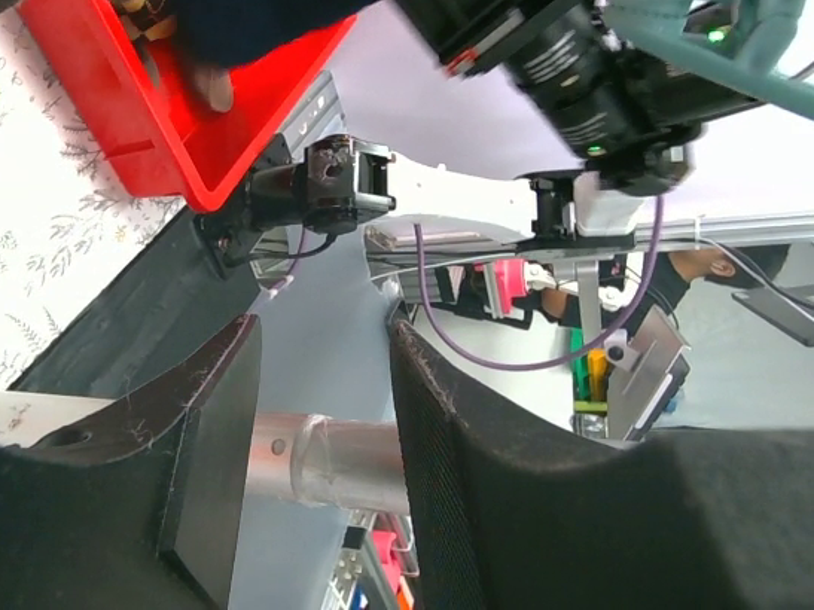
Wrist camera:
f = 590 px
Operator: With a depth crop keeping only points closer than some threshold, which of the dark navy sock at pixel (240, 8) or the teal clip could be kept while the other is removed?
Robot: The teal clip.
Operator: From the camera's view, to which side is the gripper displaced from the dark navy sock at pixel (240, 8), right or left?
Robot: Right.
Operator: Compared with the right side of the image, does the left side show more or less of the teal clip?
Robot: Less.
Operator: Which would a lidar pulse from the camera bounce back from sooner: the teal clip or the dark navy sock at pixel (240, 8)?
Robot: The teal clip.
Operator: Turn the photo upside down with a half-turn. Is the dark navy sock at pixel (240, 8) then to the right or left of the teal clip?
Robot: Right.
